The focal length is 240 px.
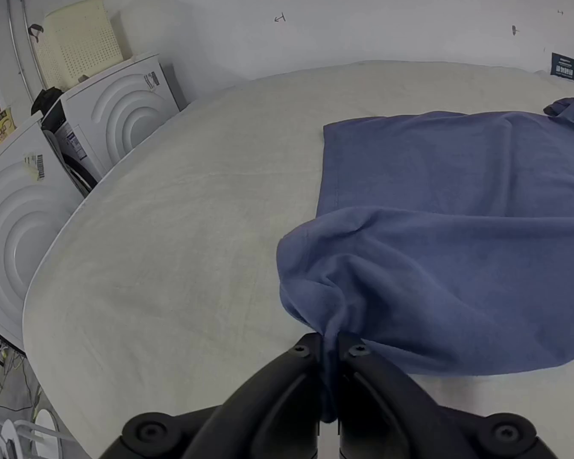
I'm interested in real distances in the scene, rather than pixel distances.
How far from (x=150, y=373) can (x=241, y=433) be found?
0.567 ft

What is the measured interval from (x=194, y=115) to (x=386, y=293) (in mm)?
781

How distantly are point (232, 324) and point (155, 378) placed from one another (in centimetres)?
8.7

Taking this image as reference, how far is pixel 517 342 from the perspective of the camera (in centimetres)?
8.9

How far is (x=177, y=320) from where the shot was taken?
19.4 cm

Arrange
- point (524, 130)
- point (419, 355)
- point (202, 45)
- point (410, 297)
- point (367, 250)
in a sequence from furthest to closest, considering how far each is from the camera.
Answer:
1. point (202, 45)
2. point (524, 130)
3. point (367, 250)
4. point (410, 297)
5. point (419, 355)

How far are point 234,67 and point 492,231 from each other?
1.216m

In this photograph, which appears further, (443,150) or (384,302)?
(443,150)

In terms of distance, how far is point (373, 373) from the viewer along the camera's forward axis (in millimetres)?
69

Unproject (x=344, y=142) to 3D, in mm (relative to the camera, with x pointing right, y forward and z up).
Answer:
(73, 301, 115)

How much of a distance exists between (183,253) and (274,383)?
210mm

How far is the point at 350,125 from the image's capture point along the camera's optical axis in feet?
1.058

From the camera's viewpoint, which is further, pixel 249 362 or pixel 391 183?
pixel 391 183

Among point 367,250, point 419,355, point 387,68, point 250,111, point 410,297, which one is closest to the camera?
point 419,355

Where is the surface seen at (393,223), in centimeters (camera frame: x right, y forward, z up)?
(8.2, 17.4, 0.5)

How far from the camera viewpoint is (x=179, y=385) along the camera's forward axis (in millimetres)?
153

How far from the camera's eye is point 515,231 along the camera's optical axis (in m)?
0.131

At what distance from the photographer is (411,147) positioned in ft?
0.822

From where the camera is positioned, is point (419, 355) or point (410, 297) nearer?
point (419, 355)

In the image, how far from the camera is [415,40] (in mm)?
664

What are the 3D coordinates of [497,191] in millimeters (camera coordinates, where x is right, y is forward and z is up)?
(193, 166, 36)

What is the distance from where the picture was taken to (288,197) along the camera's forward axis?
10.18 inches

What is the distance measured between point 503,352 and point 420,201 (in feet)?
0.466
